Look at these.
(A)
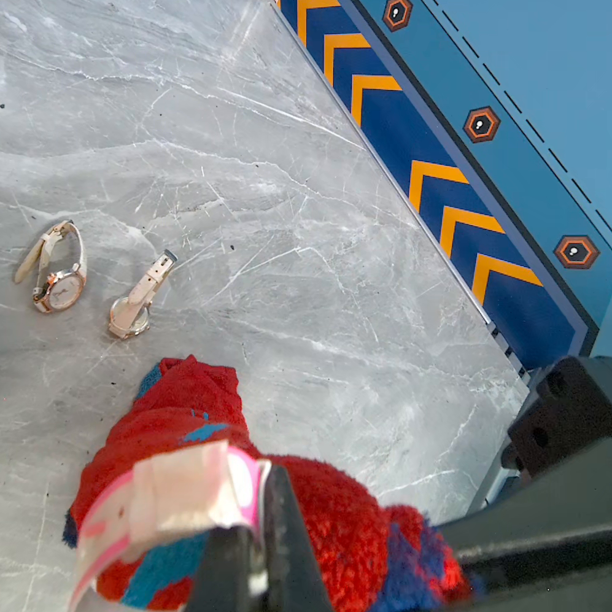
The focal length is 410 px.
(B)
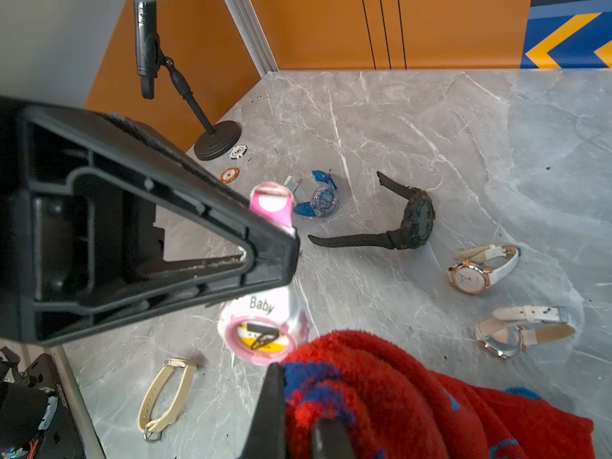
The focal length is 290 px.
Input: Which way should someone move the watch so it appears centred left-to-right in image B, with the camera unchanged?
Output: Left
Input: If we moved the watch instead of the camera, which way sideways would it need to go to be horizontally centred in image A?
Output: Right
